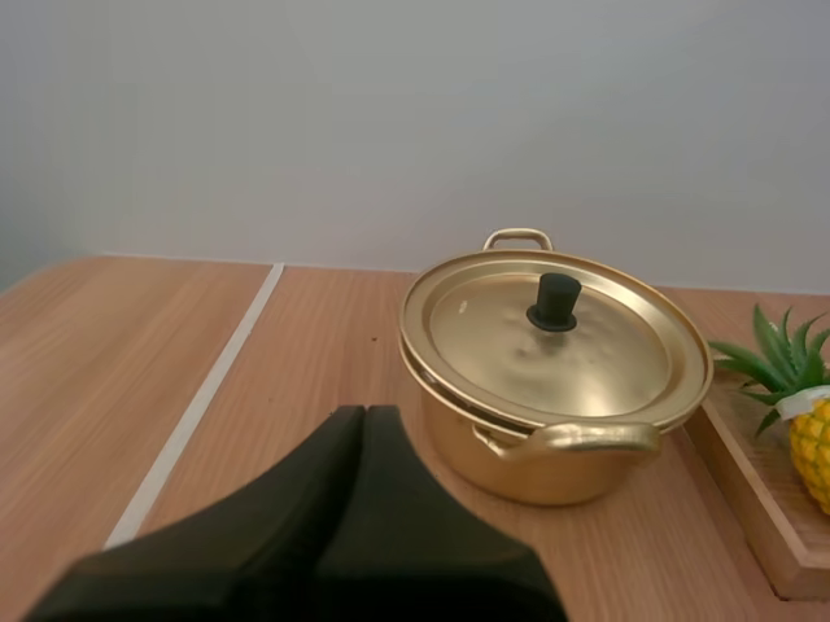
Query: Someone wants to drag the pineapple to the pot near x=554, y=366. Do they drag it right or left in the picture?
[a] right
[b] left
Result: [b] left
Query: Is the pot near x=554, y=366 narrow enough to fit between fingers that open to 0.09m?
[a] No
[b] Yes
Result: [a] No
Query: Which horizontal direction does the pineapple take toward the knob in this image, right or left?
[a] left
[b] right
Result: [a] left
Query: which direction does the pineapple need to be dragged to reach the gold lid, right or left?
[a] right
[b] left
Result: [b] left
